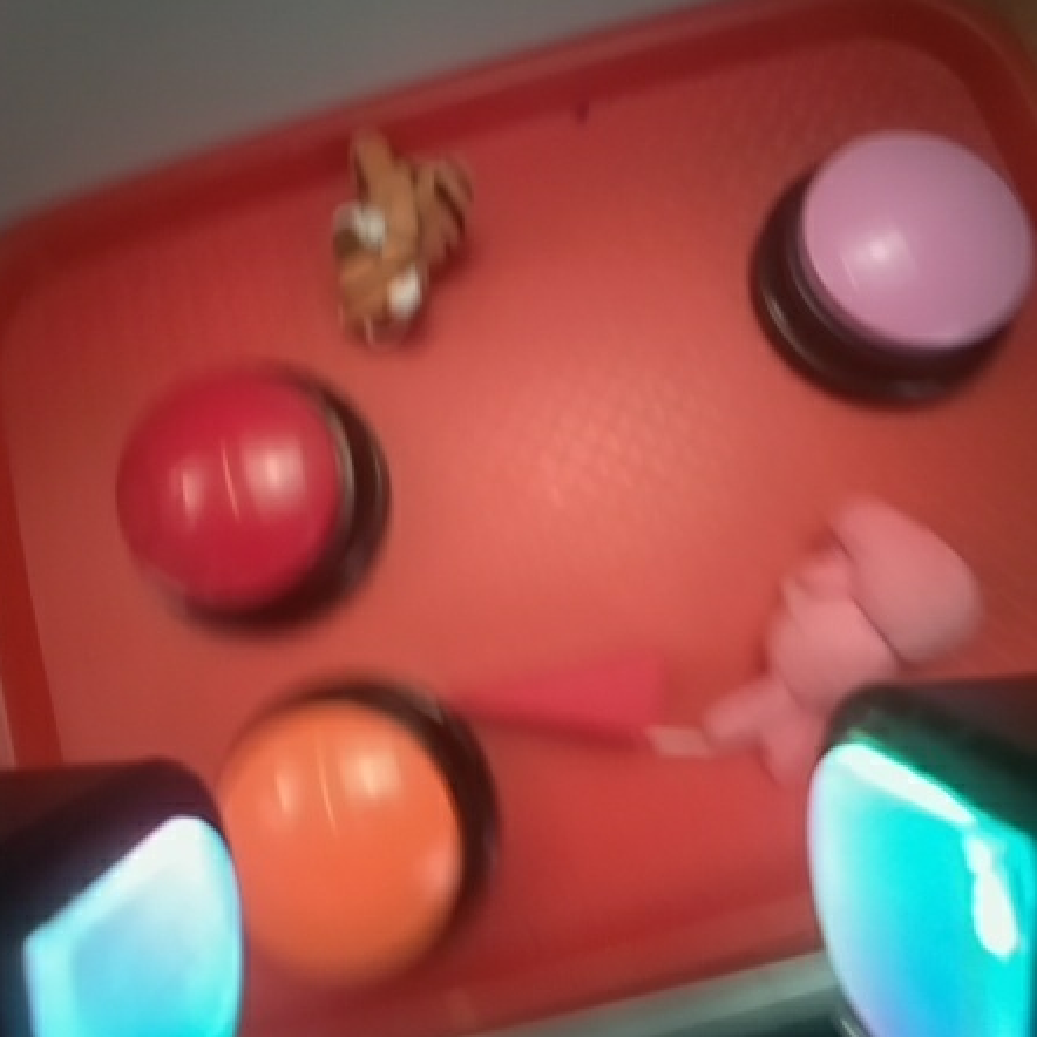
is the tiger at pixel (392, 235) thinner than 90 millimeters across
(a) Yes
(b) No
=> a
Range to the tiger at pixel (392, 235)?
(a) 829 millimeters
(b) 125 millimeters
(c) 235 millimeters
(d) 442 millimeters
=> c
